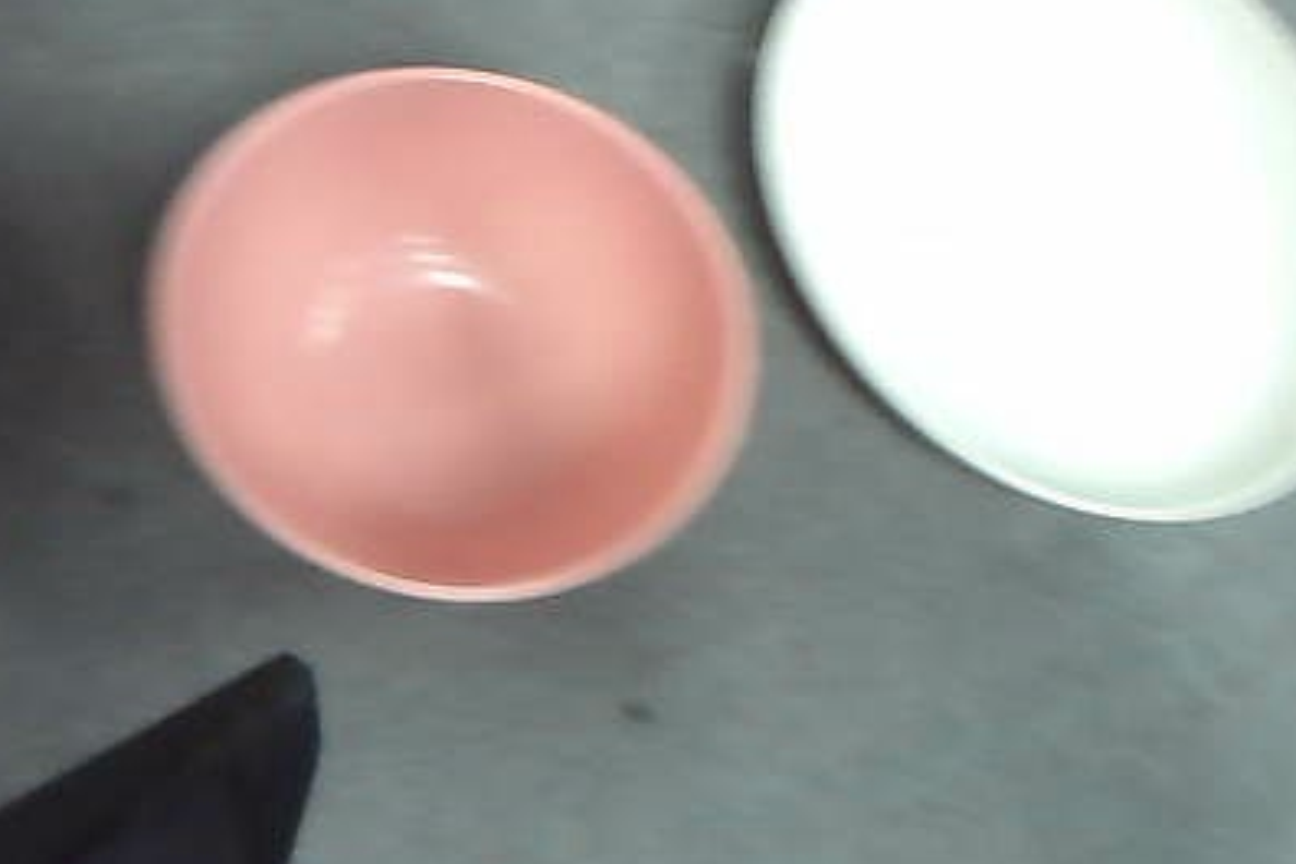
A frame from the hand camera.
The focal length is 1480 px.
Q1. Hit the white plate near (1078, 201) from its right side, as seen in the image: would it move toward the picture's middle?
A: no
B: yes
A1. B

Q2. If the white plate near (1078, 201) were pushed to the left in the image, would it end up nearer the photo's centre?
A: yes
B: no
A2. A

